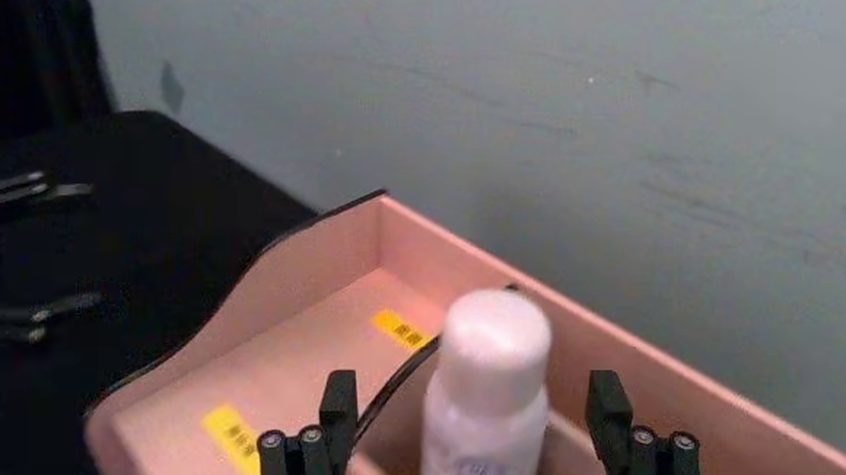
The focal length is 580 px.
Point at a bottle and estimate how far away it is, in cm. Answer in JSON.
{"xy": [486, 401], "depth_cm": 18.1}
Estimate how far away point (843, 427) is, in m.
0.304
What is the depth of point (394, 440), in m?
0.256
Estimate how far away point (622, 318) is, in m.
0.378
